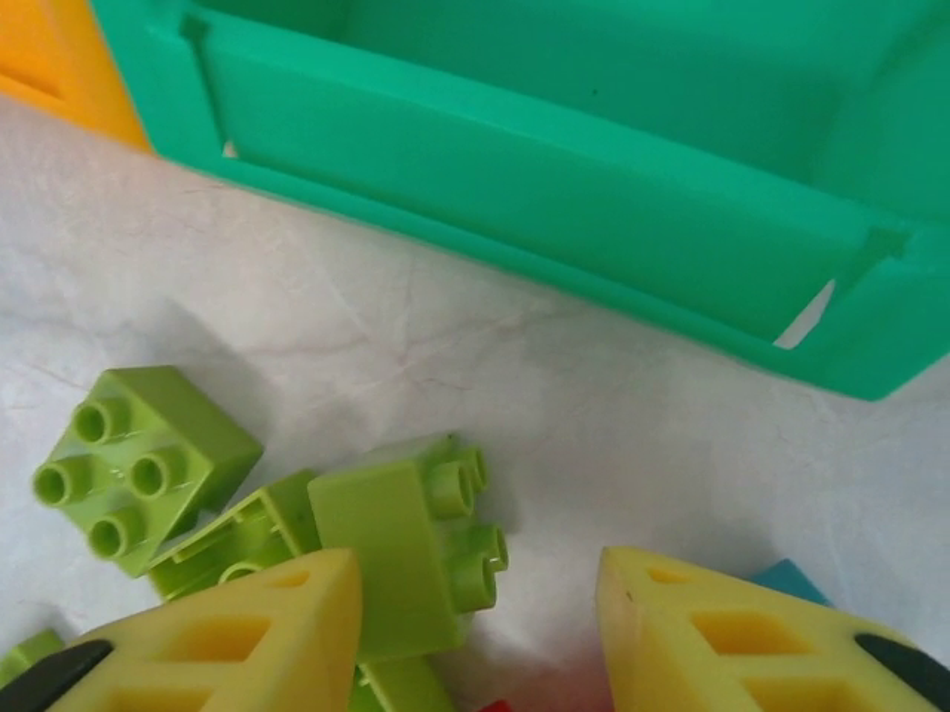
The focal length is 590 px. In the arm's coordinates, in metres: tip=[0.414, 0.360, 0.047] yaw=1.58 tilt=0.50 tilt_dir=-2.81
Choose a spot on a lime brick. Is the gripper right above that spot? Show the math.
Lime brick: at (403, 551)
Going straight down, the gripper lands at: (478, 574)
Error right in the image ~ -0.012 m
Error up in the image ~ 0.004 m
Image right, in the arm's axes = (cos(yaw), sin(yaw)) = (cos(1.58), sin(1.58)) = (-0.009, 1.000)
Image up, in the arm's axes = (-sin(yaw), cos(yaw)) = (-1.000, -0.009)
Move = error right * image right + error up * image up = -0.012 * (-0.009, 1.000) + 0.004 * (-1.000, -0.009) = (-0.004, -0.012) m
Goal = tip + move = (0.414, 0.360) + (-0.004, -0.012) = (0.410, 0.348) m
Distance to move = sqrt((-0.004)**2 + (-0.012)**2) = 0.013 m
Lined up (within 0.02 m)? 0.013 < 0.02, so yes
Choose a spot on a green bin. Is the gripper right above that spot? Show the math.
Green bin: at (521, 163)
Going straight down, the gripper lands at: (478, 574)
Error right in the image ~ 0.010 m
Error up in the image ~ 0.060 m
Image right, in the arm's axes = (cos(yaw), sin(yaw)) = (cos(1.58), sin(1.58)) = (-0.009, 1.000)
Image up, in the arm's axes = (-sin(yaw), cos(yaw)) = (-1.000, -0.009)
Move = error right * image right + error up * image up = 0.010 * (-0.009, 1.000) + 0.060 * (-1.000, -0.009) = (-0.060, 0.009) m
Goal = tip + move = (0.414, 0.360) + (-0.060, 0.009) = (0.354, 0.369) m
Distance to move = sqrt((-0.060)**2 + 0.009**2) = 0.061 m
Lined up (within 0.02 m)? 0.061 >= 0.02, so no
